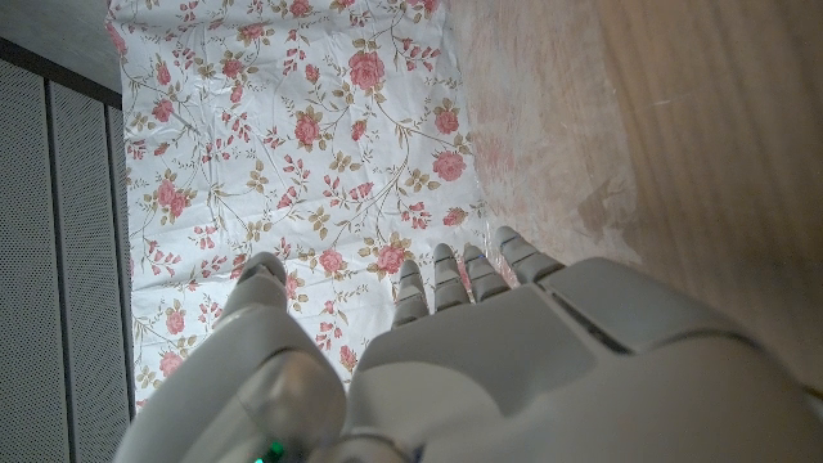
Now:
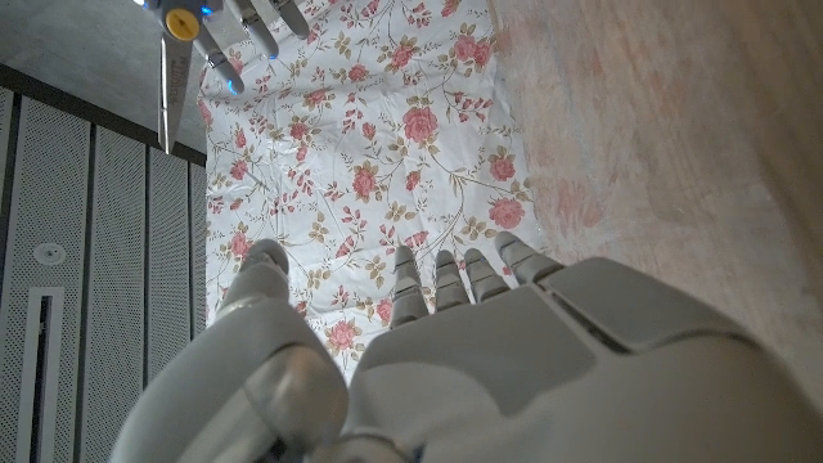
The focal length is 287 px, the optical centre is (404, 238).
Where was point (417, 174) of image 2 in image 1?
[363, 123]
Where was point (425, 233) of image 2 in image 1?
[369, 184]
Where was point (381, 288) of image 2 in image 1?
[324, 239]
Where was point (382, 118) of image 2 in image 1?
[326, 61]
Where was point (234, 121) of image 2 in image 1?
[154, 52]
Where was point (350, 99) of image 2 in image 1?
[291, 37]
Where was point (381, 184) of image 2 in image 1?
[325, 132]
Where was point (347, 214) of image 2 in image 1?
[289, 163]
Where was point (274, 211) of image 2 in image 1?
[206, 158]
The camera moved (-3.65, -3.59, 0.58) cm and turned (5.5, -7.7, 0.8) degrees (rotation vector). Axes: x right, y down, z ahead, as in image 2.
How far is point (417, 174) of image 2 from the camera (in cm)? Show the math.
Match in image 1: (363, 123)
Lens distortion: small, but non-square pixels can throw off triangulation
Depth ≈ 66.3 cm
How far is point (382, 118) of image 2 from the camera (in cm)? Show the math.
Match in image 1: (326, 61)
Lens distortion: small, but non-square pixels can throw off triangulation
Depth ≈ 70.8 cm
